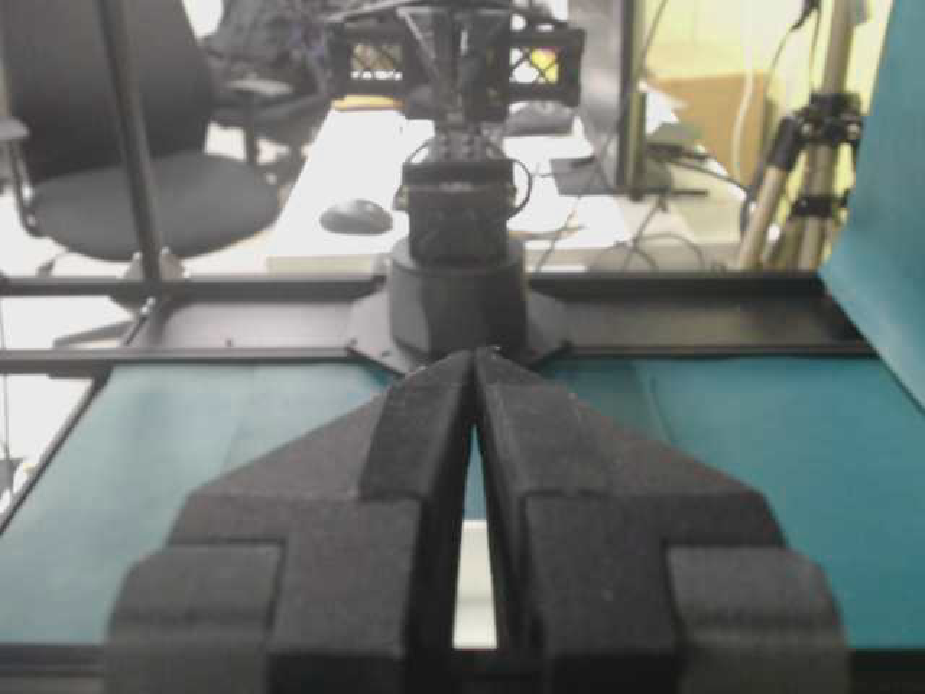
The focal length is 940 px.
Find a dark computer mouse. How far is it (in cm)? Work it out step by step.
Pixel: (354, 219)
Edges: (320, 216), (392, 216)
Size in pixels = 392 − 320 = 72 px
Actual size ≈ 10.4 cm
Distance = focal length × actual size / size in pixels = 940 × 10.4 / 72 = 135.8 cm
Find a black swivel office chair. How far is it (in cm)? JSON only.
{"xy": [191, 200], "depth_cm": 214.9}
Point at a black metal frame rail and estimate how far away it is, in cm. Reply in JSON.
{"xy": [694, 327], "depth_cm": 88.7}
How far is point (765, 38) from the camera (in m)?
2.614
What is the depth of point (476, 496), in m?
0.639
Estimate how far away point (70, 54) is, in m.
2.185
